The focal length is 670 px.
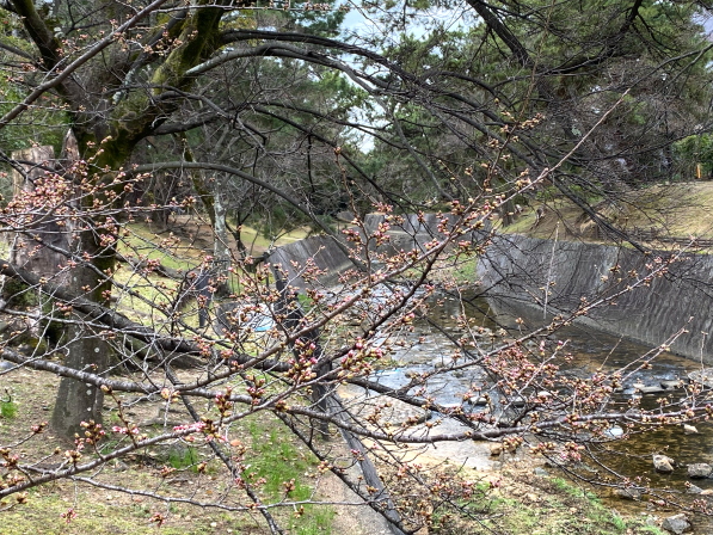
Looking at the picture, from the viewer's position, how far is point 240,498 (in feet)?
17.5

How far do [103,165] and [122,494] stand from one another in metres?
2.78

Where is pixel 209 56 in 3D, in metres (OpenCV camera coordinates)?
(-1.36, -1.95, 6.19)

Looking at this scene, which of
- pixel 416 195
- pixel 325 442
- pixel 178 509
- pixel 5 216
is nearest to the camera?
pixel 5 216

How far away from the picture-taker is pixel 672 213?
5.48 metres

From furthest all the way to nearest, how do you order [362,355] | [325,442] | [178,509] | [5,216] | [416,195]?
[416,195]
[325,442]
[178,509]
[5,216]
[362,355]

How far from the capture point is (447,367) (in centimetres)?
298

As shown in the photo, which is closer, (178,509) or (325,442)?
(178,509)

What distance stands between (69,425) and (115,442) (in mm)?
439

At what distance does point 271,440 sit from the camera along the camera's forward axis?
6926 mm

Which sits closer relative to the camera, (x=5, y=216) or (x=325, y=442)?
(x=5, y=216)

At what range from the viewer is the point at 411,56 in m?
6.18

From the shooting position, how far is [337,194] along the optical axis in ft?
21.5

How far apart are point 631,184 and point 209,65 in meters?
3.63

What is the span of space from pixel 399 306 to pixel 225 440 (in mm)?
670

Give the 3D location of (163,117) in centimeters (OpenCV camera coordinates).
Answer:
(-165, -128, 568)

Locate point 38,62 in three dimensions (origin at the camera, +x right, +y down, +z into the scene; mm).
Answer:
(-2333, -1504, 4906)

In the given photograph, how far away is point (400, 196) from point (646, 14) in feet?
31.5

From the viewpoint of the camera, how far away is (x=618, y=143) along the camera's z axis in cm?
561

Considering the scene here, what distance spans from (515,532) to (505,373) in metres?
4.20

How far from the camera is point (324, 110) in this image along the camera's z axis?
10.4 meters

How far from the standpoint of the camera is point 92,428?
1.79 metres
